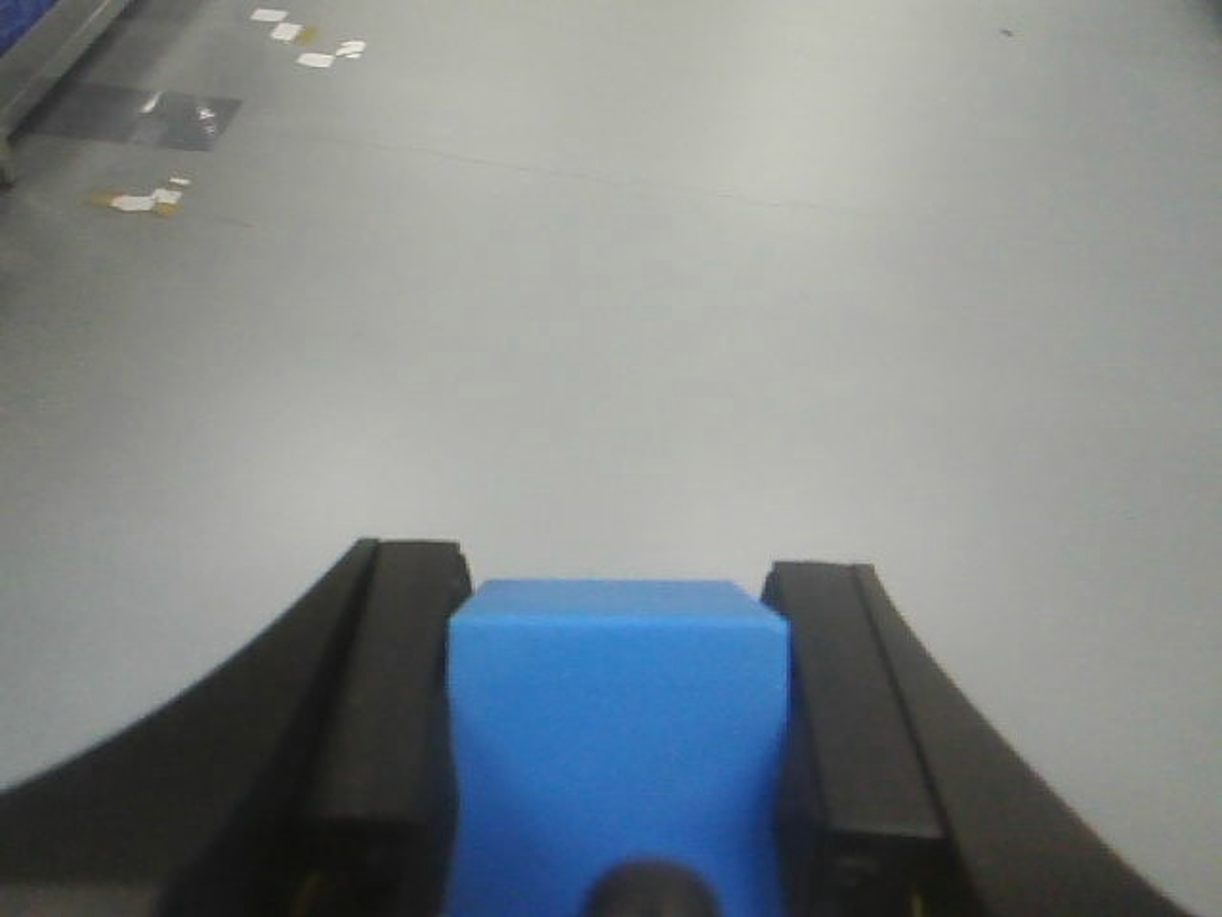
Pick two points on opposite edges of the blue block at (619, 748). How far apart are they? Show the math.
Physical span ≈ 3.1 cm
Endpoints: (455, 748), (779, 748)
Apparent span = 779 − 455 = 324 px
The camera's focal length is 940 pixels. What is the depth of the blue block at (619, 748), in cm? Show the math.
Depth = focal length × physical span ÷ apparent span = 940 × 3.1 ÷ 324 = 9.0 cm
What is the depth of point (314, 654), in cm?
8.6
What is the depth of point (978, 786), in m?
0.075
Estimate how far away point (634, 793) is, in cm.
8.9
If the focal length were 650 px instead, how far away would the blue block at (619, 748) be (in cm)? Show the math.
Depth = focal length × physical span ÷ apparent span = 650 × 3.1 ÷ 324 = 6.2 cm
